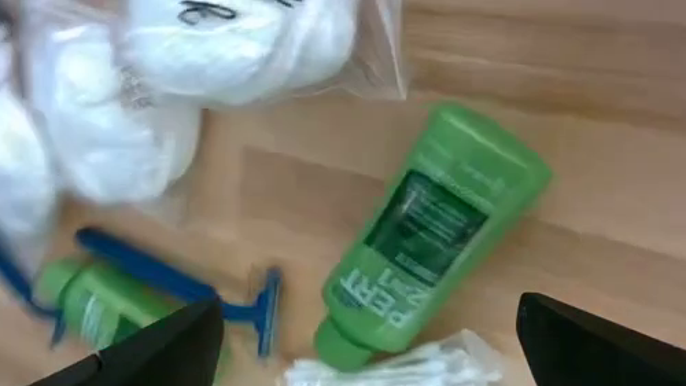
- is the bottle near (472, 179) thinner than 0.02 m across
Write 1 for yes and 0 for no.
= 0
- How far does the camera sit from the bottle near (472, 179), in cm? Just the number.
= 11.6
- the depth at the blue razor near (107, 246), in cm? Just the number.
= 21.6
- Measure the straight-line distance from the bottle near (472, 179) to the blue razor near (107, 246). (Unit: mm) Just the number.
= 178
